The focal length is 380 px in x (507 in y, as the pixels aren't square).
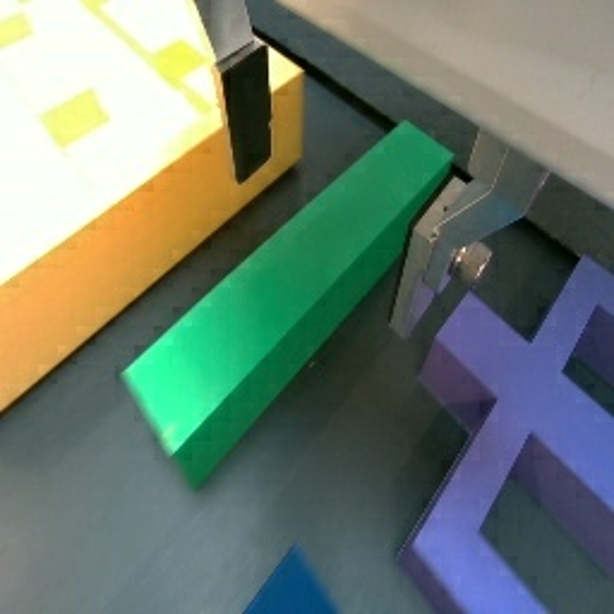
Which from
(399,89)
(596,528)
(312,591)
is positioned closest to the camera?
(312,591)

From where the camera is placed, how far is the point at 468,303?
0.18 meters

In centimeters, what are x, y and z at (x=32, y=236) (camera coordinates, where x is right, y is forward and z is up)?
(-11.9, 16.5, 2.4)

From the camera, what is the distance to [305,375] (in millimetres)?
197

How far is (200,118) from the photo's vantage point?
20.6 centimetres

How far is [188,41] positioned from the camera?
244 millimetres

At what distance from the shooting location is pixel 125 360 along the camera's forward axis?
19.8 centimetres

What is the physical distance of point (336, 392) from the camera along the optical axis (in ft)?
0.64

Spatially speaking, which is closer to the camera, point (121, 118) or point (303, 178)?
point (121, 118)

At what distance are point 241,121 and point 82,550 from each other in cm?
14.9

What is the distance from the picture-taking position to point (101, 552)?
0.516 feet

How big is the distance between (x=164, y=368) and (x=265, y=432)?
55 millimetres

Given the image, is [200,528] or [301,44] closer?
[200,528]

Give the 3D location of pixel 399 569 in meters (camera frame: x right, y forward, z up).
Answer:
(0.042, 0.157, -0.084)

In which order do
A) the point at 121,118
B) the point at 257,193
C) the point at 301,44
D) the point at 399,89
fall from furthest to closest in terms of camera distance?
the point at 301,44 → the point at 399,89 → the point at 257,193 → the point at 121,118

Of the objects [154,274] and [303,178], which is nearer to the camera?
[154,274]

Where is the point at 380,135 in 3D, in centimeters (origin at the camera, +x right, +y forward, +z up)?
(6.3, 29.2, 10.1)

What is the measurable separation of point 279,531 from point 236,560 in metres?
0.02

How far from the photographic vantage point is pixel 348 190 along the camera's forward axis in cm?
20.8

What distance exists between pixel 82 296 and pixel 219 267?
7.5cm

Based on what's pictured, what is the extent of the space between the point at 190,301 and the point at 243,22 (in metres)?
0.12

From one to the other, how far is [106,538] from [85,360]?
0.07 meters

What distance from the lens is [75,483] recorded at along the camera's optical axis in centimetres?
17.0
